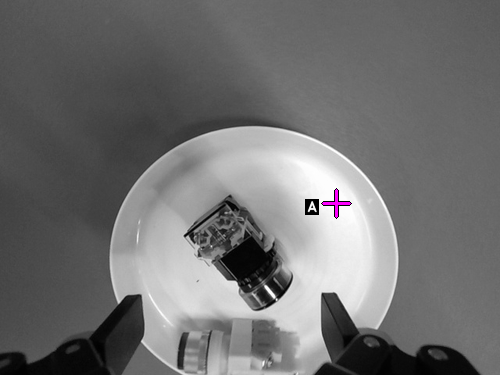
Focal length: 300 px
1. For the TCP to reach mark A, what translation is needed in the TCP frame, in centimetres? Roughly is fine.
right 7 centimeters; up 5 centimeters; forward 4 centimeters
